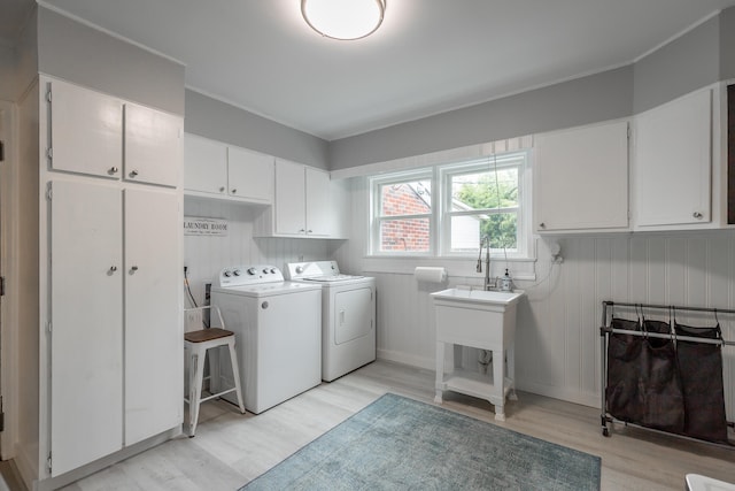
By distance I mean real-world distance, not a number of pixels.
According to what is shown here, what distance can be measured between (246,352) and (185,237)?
1.07 metres

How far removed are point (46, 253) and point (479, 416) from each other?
2867 millimetres

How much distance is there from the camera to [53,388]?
174 cm

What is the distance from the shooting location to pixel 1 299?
6.68ft

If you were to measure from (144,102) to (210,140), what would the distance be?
67 cm

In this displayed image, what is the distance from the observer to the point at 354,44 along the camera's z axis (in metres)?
2.13

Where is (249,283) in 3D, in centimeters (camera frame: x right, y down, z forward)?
(-107, 35, 312)

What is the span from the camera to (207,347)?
243 centimetres

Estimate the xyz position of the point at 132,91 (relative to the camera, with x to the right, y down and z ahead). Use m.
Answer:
(-1.42, -0.93, 2.06)

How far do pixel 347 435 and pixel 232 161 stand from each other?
2.31 m

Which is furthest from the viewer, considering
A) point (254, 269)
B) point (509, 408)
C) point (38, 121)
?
point (254, 269)

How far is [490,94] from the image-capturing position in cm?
283

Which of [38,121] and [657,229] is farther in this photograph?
[657,229]

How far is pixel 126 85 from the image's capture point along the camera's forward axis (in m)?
2.04

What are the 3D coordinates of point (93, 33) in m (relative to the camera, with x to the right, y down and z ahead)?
(-1.53, -1.18, 1.92)

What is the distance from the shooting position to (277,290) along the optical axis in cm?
274

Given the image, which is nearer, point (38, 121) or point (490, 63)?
point (38, 121)

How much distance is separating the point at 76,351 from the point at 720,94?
3.69 m

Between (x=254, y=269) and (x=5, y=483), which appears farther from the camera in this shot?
(x=254, y=269)

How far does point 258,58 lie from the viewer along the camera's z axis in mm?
2301

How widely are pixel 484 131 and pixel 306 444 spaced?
2.76 meters

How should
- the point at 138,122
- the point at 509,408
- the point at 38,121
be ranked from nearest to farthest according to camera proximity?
1. the point at 38,121
2. the point at 138,122
3. the point at 509,408

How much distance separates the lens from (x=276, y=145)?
132 inches
